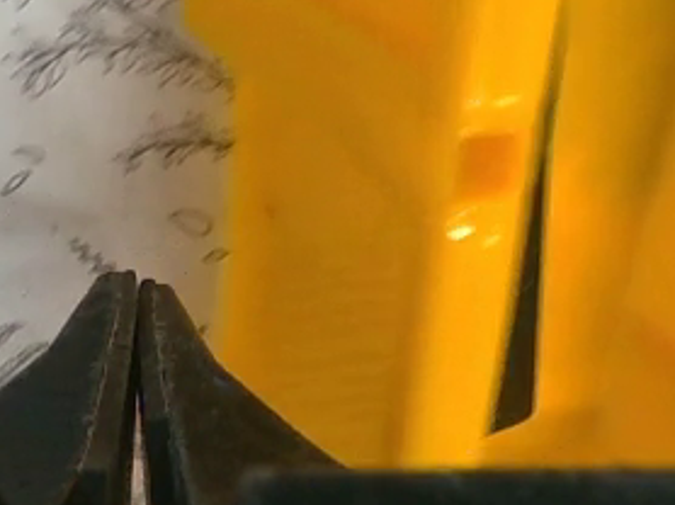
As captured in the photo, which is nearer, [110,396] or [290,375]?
[110,396]

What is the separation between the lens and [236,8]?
135mm

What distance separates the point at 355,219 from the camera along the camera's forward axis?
12.6cm

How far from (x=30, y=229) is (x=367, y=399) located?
0.068m

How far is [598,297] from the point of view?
0.723 ft

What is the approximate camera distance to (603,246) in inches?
8.45

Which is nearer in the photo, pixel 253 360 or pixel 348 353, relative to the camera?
pixel 348 353

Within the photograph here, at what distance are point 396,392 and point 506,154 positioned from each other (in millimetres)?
31

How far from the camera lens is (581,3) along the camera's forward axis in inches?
7.15

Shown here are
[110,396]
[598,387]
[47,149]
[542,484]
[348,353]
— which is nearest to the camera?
[542,484]

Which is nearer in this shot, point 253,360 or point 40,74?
point 40,74

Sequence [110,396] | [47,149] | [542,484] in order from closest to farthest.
[542,484], [110,396], [47,149]

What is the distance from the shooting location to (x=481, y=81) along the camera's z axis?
91mm

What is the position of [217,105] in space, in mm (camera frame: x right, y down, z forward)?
(-21, -26, 164)

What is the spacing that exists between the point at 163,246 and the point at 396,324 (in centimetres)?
6.7

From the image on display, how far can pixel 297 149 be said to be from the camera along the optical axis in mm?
140

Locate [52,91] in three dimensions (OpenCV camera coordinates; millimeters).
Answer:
(-46, -26, 149)

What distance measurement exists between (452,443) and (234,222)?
0.236 ft

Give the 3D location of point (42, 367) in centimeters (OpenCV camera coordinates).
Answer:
(-3.2, 1.3, 10.1)

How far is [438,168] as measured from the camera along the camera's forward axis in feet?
0.314

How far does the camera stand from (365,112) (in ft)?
0.364

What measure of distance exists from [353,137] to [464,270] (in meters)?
0.024

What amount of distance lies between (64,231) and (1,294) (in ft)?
0.053
